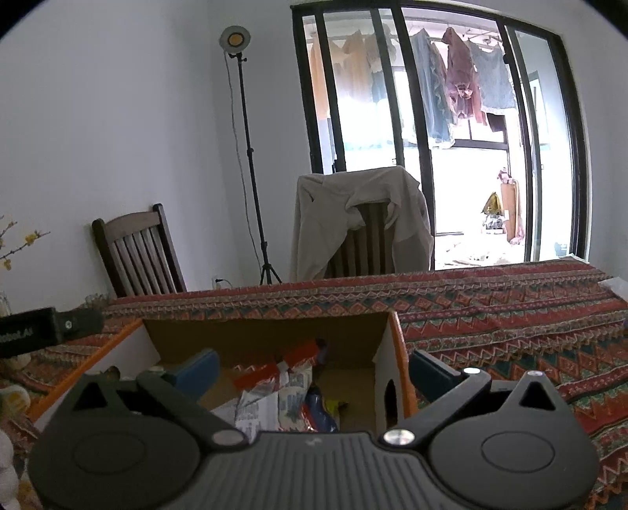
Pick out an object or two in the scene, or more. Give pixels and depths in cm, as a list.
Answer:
- box [267,334]: 32.2 cm

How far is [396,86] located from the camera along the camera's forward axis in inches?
64.20

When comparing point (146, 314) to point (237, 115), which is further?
point (237, 115)

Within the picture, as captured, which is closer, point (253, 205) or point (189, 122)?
point (189, 122)

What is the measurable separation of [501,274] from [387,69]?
180.0 centimetres

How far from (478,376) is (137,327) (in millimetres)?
391

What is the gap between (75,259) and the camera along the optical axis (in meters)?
0.652

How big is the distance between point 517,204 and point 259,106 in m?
3.307

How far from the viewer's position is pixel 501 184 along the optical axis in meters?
3.078

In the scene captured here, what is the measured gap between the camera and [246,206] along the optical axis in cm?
177.6

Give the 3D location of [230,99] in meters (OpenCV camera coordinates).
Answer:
(-0.553, -1.205, 1.585)

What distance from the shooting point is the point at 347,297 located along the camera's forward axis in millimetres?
515

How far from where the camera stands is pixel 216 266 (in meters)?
1.653

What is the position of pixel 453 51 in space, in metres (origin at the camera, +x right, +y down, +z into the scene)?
(1.265, -2.120, 1.796)

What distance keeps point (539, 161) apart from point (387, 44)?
1438 mm

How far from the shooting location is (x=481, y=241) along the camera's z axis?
3.169 m

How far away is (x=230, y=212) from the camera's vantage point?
184.2 centimetres

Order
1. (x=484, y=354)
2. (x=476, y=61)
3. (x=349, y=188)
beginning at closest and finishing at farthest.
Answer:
(x=484, y=354), (x=349, y=188), (x=476, y=61)
